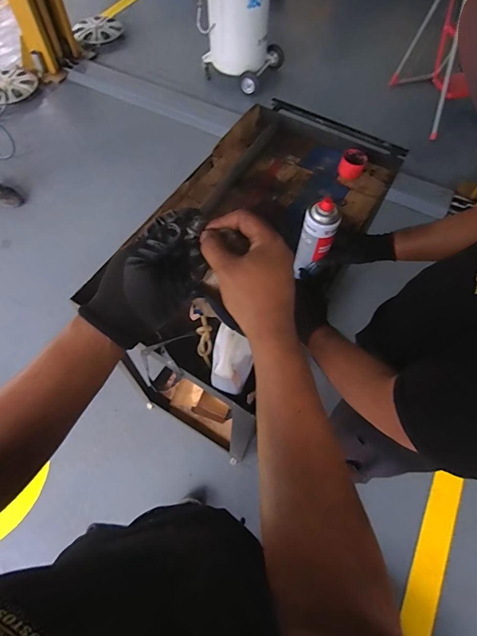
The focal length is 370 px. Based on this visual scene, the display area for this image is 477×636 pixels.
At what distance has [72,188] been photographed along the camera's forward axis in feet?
6.410

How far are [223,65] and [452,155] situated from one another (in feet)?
5.006

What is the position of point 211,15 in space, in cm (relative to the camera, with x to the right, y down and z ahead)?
(-14.7, -164.6, 199.2)

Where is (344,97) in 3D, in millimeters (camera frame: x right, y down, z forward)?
(667, -1385, 2299)

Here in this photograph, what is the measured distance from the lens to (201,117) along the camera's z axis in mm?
2027

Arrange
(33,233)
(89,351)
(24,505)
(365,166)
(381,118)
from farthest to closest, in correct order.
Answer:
(381,118), (33,233), (24,505), (365,166), (89,351)

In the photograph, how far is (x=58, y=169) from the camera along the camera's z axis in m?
2.003

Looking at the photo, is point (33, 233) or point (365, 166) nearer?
point (365, 166)

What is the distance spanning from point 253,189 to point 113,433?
101.9cm

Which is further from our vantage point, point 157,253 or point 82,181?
point 82,181

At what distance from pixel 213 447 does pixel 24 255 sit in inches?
52.02

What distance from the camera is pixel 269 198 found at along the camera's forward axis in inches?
36.63

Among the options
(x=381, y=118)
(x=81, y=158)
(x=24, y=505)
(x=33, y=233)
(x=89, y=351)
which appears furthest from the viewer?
(x=381, y=118)

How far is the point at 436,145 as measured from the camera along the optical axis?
2208 mm

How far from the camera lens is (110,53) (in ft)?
7.641

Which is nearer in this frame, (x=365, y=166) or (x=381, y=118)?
(x=365, y=166)

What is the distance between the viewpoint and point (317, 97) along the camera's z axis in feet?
7.601

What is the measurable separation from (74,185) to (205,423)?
4.785 feet

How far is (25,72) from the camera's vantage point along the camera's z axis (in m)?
2.138

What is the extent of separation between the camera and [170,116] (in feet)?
6.683

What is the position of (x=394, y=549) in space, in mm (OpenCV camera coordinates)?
(550, 815, 1291)

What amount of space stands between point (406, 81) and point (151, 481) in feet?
8.556

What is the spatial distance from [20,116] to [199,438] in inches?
81.57
